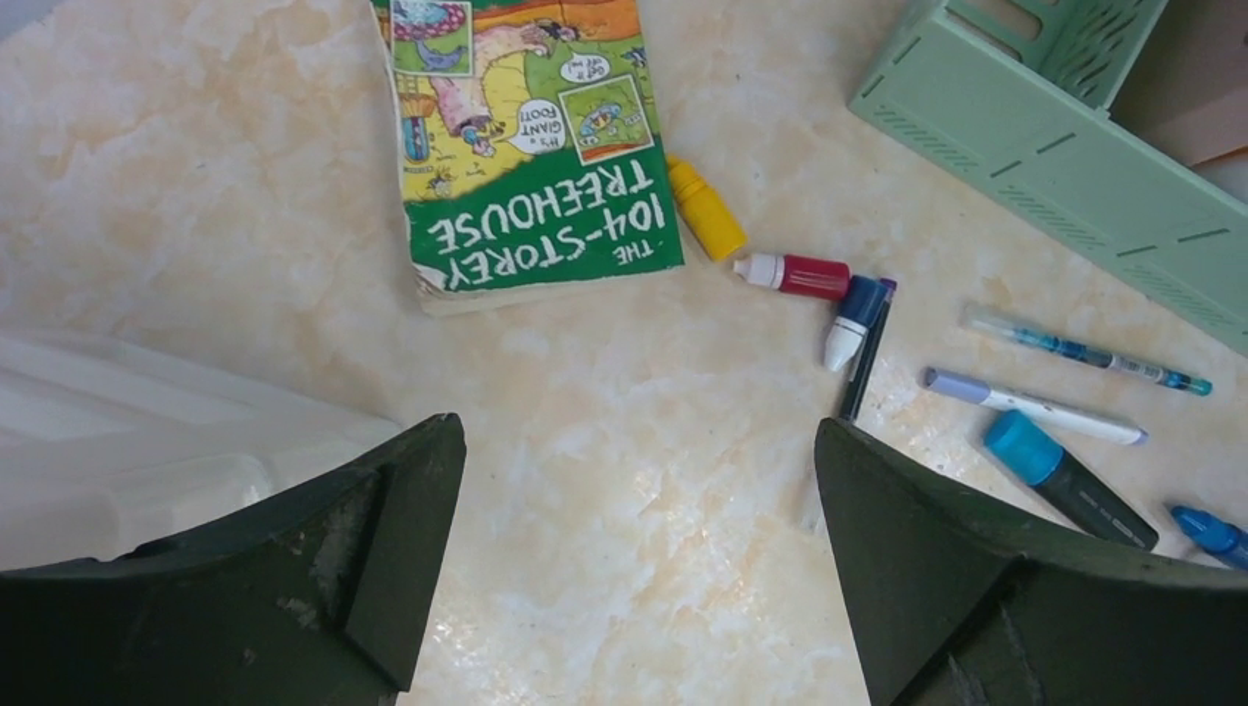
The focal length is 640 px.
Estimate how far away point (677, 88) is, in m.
0.34
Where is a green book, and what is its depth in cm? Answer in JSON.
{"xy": [539, 206], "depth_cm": 30.9}
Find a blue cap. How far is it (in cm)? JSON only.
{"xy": [1020, 444], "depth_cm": 33.2}
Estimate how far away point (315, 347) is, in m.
0.33
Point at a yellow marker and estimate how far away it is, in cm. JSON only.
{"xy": [699, 205], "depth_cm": 32.6}
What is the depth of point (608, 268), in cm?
31.0
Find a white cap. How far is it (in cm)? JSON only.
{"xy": [760, 265], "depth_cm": 32.6}
